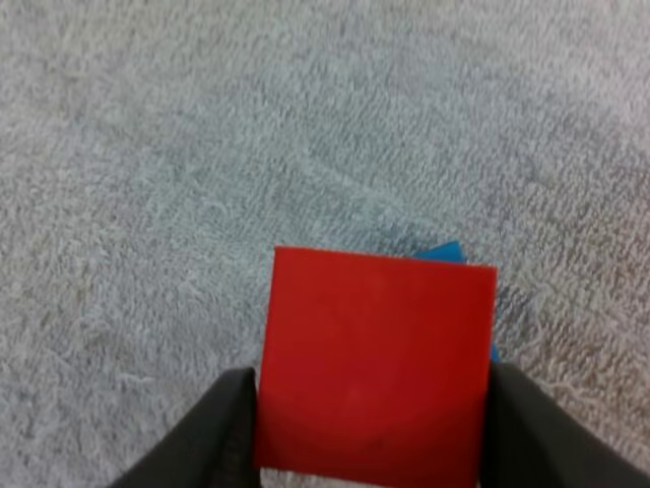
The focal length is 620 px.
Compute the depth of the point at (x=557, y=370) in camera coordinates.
roughly 19.5cm

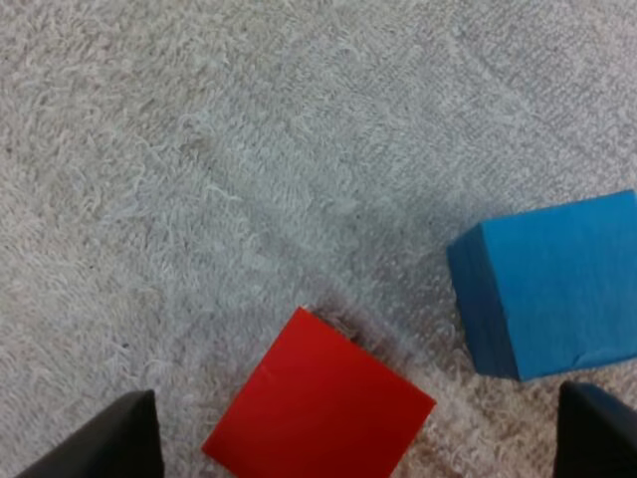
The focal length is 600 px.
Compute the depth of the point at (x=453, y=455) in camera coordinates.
roughly 18.2cm

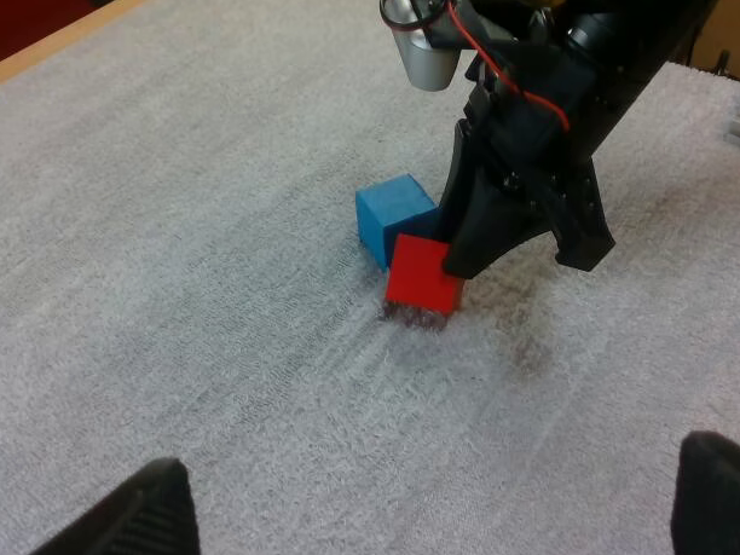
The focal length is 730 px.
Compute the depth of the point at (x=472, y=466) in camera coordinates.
roughly 36.9cm

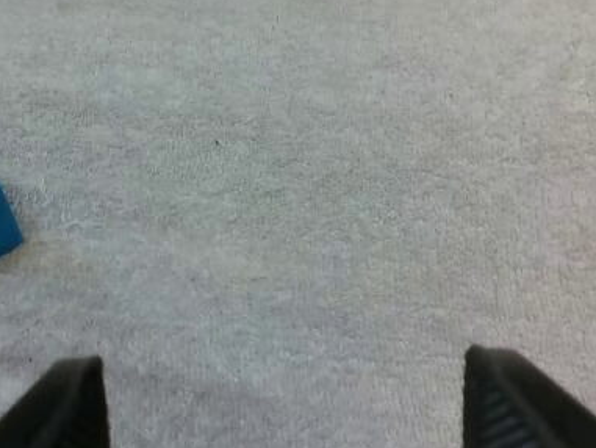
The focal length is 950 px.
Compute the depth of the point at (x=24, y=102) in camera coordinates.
roughly 44.1cm

